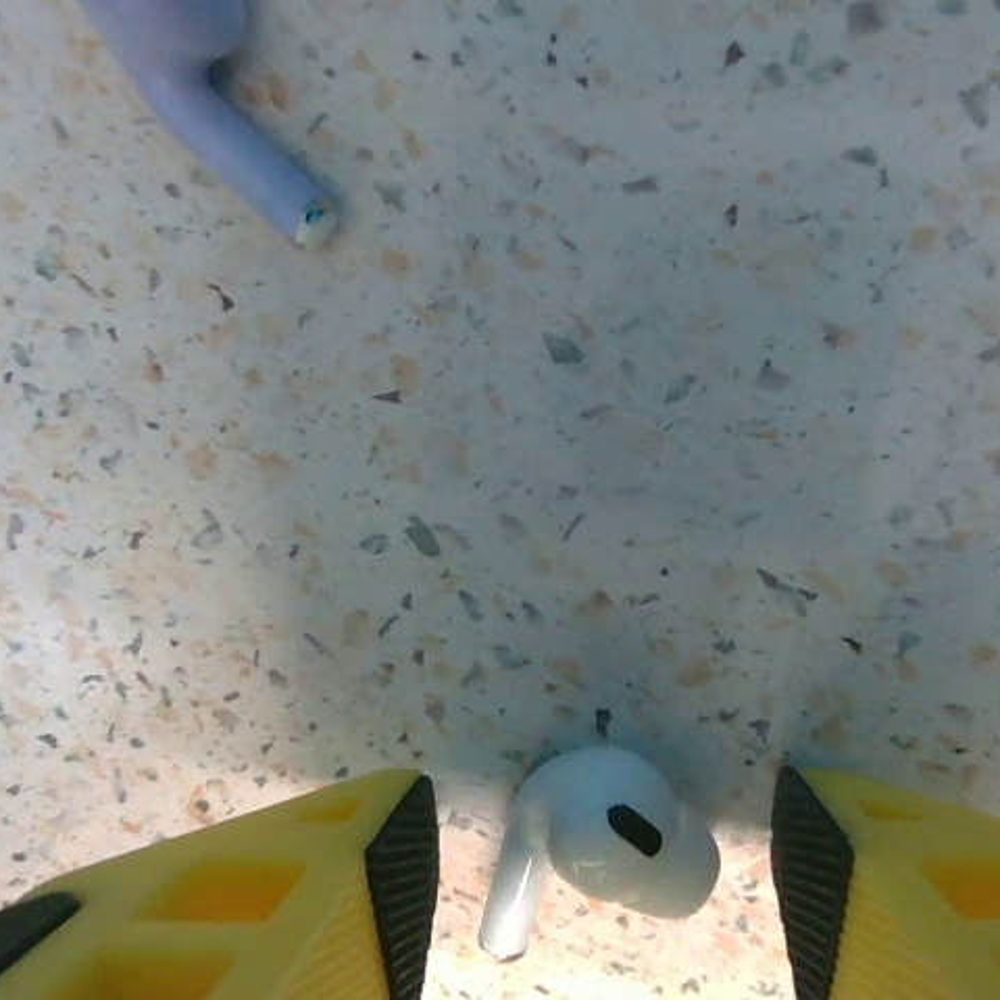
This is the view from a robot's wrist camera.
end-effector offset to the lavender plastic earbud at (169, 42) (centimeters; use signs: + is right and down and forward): (-4.0, -7.8, 1.6)
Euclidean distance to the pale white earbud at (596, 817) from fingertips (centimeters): 1.0
